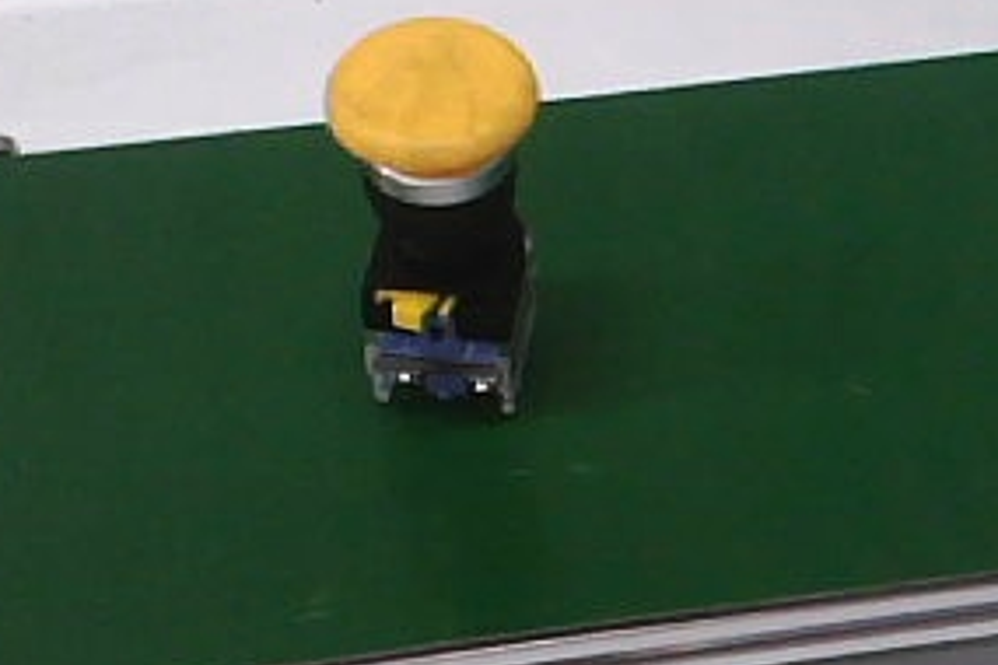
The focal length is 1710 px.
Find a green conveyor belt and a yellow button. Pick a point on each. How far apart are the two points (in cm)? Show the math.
Green conveyor belt: at (1, 432), depth ≈ 35.2 cm
Yellow button: at (435, 96), depth ≈ 30.3 cm
Offset across the image ≈ 11.0 cm
Depth offset = 35.2 - 30.3 = 4.9 cm
Straight-line distance = √(offset across the image² + depth offset²) = √(11.0² + 4.9²) = 12.0 cm
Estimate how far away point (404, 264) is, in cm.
32.9
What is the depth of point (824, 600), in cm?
33.0
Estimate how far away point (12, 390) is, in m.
0.358
